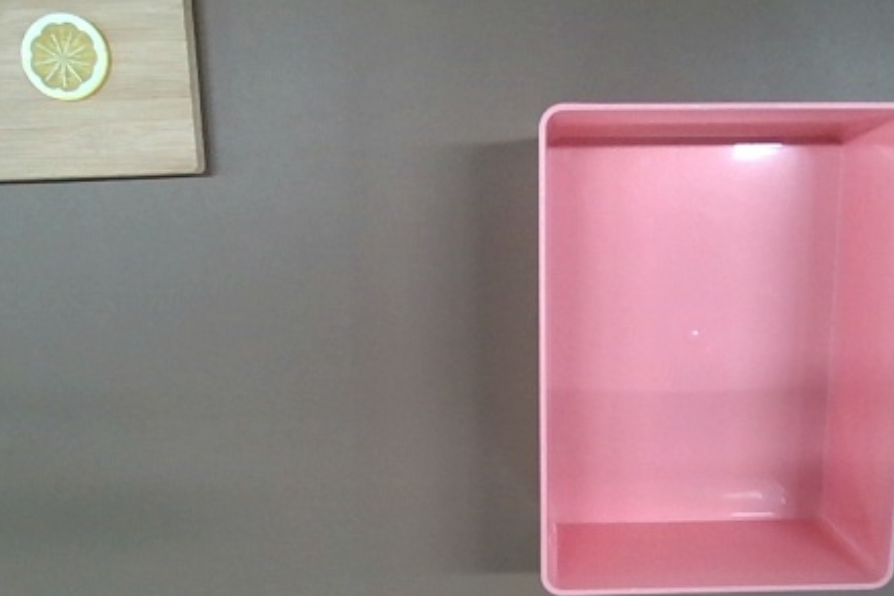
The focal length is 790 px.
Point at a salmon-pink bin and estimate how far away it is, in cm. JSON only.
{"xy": [562, 364], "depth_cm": 60.9}
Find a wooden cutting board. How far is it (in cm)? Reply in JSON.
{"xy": [145, 96], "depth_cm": 56.4}
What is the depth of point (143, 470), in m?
0.62
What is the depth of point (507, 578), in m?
0.64
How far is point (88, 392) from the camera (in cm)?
60.8
